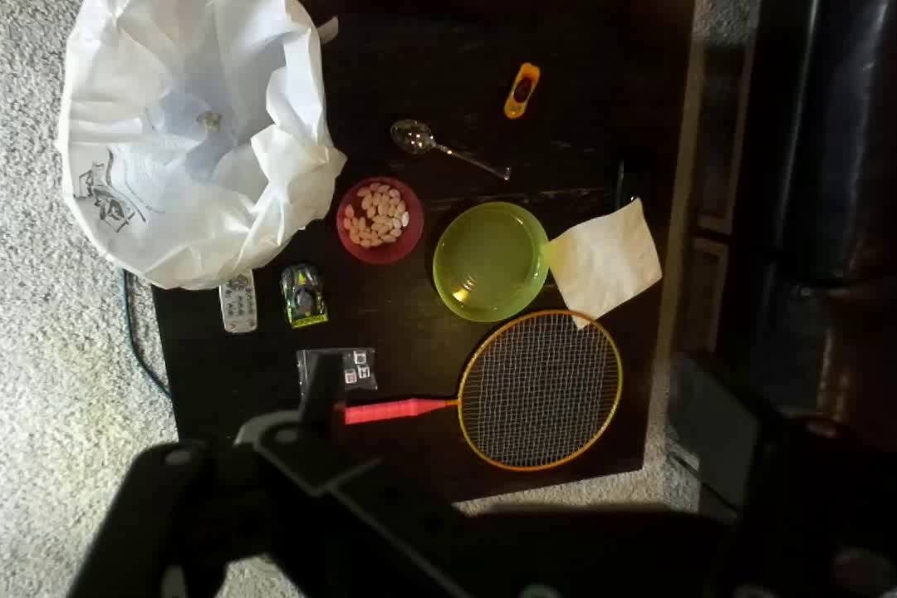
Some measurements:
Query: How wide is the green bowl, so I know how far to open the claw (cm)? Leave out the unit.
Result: 18.0
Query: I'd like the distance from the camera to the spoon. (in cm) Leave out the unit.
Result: 84.0
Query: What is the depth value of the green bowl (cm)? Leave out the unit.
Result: 94.5
